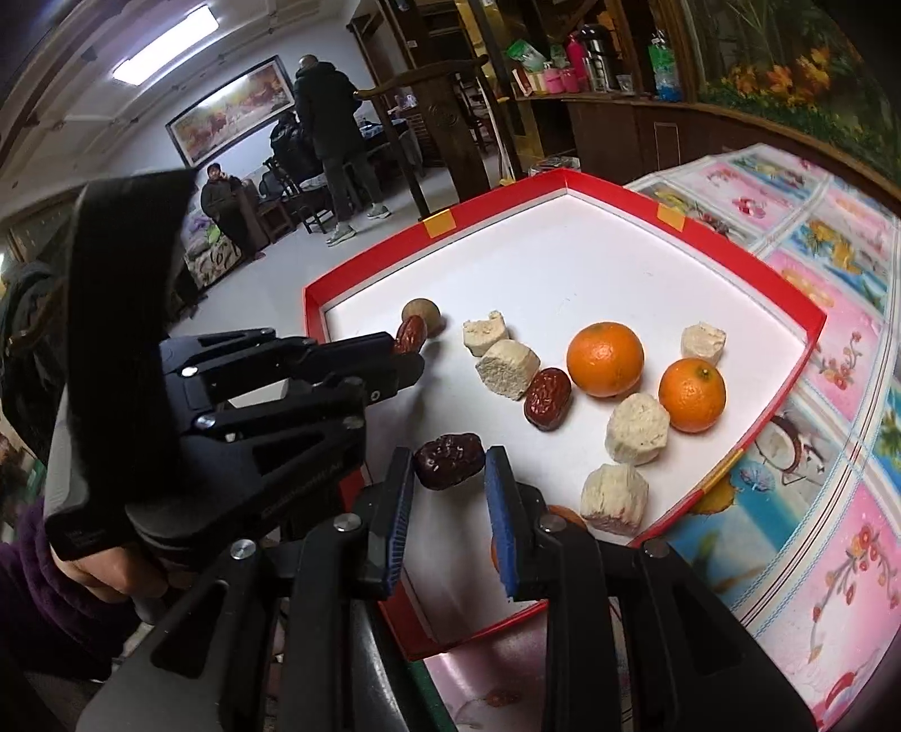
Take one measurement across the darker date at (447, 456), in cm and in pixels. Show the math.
Actual size ≈ 1.8 cm
Opposite edges: (439, 437), (460, 483)
Size in pixels = √((460 - 439)² + (483 - 437)²) = 51 px
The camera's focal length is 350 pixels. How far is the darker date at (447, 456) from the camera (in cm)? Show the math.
Depth = focal length · actual size / size in pixels = 350 · 1.8 / 51 = 12.4 cm
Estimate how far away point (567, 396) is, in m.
0.141
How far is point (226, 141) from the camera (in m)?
3.093
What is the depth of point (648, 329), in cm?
16.2
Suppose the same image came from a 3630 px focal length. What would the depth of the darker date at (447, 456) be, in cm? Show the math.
Depth = focal length · actual size / size in pixels = 3630 · 1.8 / 51 = 128.1 cm
